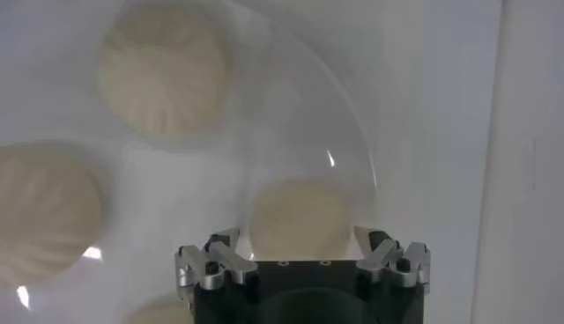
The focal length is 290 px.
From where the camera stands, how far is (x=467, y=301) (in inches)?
13.03

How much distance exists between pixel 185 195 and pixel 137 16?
124 millimetres

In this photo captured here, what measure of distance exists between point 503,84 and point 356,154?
0.672 ft

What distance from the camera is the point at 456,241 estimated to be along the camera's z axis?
31.9cm

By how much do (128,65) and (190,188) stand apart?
0.093 meters

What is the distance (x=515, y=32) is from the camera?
0.312m

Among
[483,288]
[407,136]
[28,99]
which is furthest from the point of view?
[483,288]

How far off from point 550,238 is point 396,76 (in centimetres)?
24.3

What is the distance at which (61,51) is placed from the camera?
0.588ft

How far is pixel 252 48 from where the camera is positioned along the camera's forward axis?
8.60 inches

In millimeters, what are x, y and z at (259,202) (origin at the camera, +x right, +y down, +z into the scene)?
(-21, 30, 251)

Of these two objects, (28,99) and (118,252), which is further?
(118,252)

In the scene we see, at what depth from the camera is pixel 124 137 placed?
19.7 cm

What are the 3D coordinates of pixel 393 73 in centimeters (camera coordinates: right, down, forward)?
(10.4, -8.9, 27.5)

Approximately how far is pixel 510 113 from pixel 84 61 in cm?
39.8

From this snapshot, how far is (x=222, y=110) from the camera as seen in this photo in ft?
0.712

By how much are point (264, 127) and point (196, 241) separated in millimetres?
103

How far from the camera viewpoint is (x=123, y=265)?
203mm

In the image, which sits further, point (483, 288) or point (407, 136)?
point (483, 288)

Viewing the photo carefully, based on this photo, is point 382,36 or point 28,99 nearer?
point 28,99

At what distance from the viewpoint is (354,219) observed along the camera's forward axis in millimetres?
258

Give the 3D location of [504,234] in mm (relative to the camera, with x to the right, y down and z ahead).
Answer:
(242, 74, 316)

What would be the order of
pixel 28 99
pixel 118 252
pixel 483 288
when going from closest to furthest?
pixel 28 99 < pixel 118 252 < pixel 483 288
